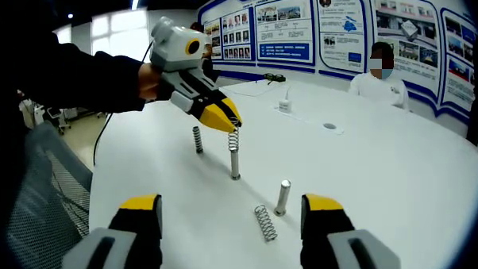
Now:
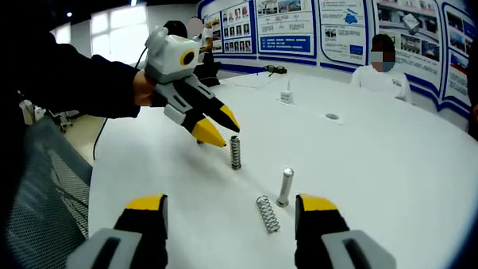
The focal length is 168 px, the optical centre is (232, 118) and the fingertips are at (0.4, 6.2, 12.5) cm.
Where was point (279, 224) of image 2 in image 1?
[276, 233]
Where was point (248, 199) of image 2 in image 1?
[246, 209]
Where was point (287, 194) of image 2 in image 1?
[285, 204]
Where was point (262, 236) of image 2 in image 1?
[259, 243]
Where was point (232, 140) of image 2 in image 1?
[231, 151]
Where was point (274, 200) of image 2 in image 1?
[271, 209]
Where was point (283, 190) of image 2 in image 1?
[281, 201]
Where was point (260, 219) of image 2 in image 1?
[257, 228]
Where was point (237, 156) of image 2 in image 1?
[236, 168]
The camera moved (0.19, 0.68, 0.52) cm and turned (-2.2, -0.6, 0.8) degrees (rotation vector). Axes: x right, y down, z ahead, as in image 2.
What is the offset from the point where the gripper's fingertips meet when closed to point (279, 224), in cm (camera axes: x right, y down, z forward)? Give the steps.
Match in image 1: (276, 233)
Lens distortion: too large to triangulate
Depth by eye ≈ 15.7 cm
Right of the camera ≈ 5.3 cm
Down from the camera ≈ 12.0 cm
Offset = (right, down, depth) - fingertips = (5.3, 12.0, 15.7) - (0.4, 6.2, 12.5) = (4.9, 5.8, 3.2) cm
Between the fingers? no
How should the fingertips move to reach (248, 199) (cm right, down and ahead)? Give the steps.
Match in image 1: (246, 209)
Lens distortion: too large to triangulate
Depth by eye ≈ 20.6 cm
Right of the camera ≈ 2.2 cm
Down from the camera ≈ 10.9 cm
Offset = (right, down, depth) - fingertips = (2.2, 10.9, 20.6) - (0.4, 6.2, 12.5) = (1.8, 4.7, 8.1) cm
Between the fingers? no
